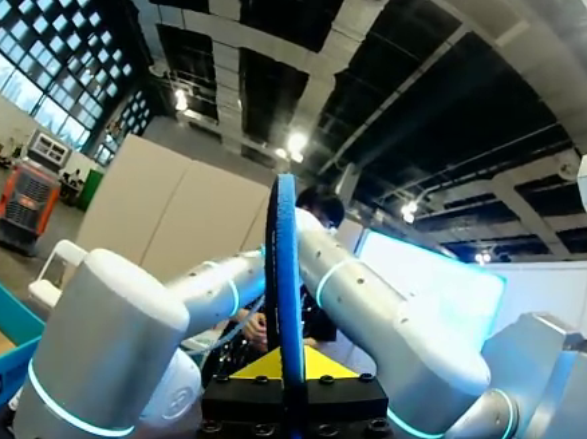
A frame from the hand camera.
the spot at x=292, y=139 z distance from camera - 332.6 in
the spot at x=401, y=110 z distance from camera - 229.7 in
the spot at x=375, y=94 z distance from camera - 230.9 in
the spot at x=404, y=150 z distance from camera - 267.2 in
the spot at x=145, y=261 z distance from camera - 85.2 in
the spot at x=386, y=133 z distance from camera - 260.8 in
